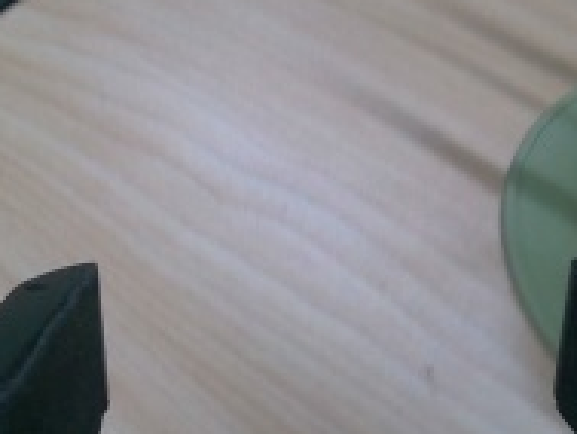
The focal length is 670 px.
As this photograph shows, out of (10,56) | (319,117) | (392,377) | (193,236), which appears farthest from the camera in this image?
(10,56)

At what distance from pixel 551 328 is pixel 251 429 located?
99 millimetres

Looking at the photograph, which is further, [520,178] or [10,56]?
[10,56]

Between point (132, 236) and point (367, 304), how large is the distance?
0.280ft

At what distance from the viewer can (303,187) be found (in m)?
0.242

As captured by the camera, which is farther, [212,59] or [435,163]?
[212,59]

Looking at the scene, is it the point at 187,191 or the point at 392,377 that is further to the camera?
the point at 187,191

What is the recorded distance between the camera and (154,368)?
0.684 feet

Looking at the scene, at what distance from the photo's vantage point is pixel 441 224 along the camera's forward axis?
0.233 meters

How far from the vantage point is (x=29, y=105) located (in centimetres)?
26.7

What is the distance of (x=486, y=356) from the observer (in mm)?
207

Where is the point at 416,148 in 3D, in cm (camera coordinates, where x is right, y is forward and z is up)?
(4.8, 25.0, 2.5)

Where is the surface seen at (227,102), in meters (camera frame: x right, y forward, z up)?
(-0.024, 0.265, 0.045)

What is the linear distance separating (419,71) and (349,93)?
0.100ft

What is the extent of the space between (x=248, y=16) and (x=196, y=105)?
0.052 metres

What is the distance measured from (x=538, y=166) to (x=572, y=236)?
0.029m

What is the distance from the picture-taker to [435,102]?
261mm

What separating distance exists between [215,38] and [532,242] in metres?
0.153

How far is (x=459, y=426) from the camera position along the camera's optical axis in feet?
0.644

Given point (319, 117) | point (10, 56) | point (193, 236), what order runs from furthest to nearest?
point (10, 56) > point (319, 117) > point (193, 236)

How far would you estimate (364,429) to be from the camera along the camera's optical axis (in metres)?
0.197

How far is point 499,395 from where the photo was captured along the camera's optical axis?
0.201 metres

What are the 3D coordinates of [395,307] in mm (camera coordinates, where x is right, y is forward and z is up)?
(35, 217, -30)
